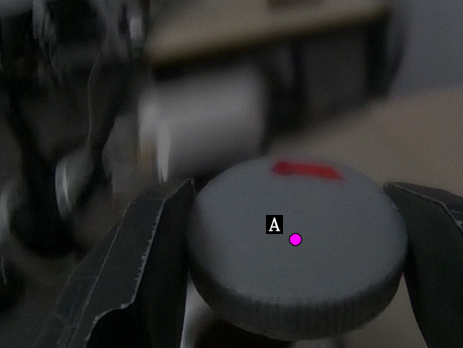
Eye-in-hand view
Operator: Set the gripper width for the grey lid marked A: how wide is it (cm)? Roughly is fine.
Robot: 4 cm
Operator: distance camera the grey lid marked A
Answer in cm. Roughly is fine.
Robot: 9 cm
